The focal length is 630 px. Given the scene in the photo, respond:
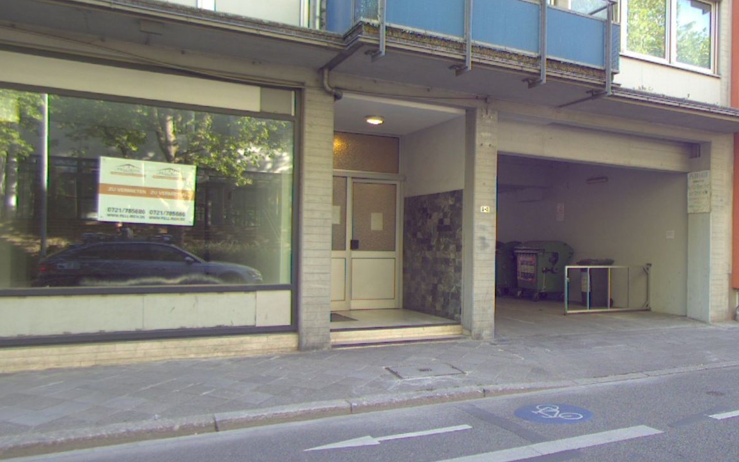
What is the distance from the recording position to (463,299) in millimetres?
9437

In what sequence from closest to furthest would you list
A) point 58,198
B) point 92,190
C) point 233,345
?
point 92,190, point 233,345, point 58,198

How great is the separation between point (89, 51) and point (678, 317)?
10.1 m

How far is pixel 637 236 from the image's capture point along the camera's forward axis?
13096 mm

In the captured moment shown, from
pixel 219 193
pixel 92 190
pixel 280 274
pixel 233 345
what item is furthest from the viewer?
pixel 219 193

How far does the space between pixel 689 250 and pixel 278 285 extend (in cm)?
809

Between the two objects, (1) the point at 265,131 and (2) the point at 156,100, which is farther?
(1) the point at 265,131

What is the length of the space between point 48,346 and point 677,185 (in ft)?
35.9

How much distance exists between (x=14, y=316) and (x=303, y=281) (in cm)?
308

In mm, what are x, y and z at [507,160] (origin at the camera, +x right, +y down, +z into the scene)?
(3487, -1728, 15608)

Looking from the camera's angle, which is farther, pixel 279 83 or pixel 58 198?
pixel 58 198

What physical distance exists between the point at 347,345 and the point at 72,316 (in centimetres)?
313

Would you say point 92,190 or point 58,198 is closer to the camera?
point 92,190

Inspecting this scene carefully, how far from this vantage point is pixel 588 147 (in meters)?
10.8

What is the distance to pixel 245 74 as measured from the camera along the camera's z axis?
825 centimetres

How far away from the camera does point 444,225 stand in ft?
33.1

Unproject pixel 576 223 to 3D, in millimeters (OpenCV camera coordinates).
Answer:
(5127, -171, 15046)

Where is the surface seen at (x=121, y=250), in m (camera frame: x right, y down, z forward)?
(-7.50, 0.58, 20.89)

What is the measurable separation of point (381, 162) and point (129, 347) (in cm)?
540

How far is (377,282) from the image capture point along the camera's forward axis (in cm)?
1151

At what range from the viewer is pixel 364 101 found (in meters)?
9.32

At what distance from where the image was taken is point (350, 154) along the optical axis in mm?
11257

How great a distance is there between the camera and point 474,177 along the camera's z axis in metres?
9.35
